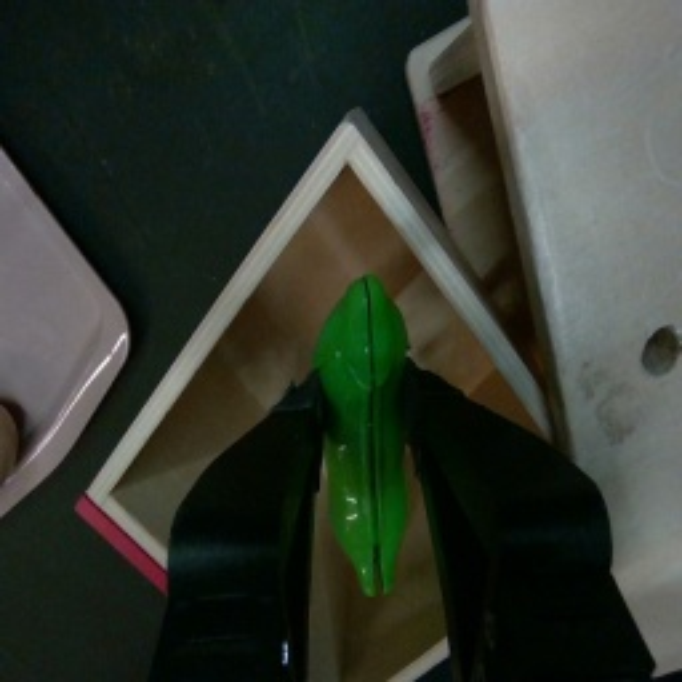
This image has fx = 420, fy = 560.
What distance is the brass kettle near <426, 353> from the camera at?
brass kettle not visible

what is distance between point <233, 294> and point <480, 451>
6.4 centimeters

Give a pixel on an open box, and its distance along the optical axis in cm.
<230, 374>, 20.2 centimeters

